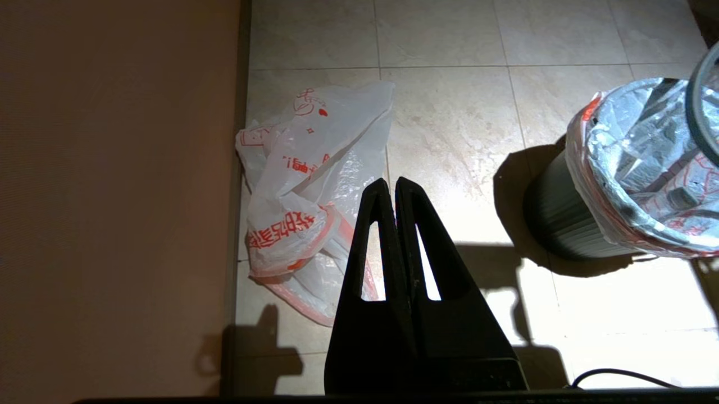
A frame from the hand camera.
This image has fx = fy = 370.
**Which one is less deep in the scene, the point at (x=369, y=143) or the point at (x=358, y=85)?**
the point at (x=369, y=143)

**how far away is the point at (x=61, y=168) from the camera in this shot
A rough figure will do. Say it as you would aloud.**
twenty-seven centimetres

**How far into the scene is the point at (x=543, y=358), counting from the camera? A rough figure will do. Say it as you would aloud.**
seventy centimetres

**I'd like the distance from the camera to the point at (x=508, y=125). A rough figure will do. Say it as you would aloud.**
ninety-one centimetres

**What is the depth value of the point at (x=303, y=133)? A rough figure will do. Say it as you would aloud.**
fifty-seven centimetres

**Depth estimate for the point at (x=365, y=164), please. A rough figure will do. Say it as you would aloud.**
eighty centimetres

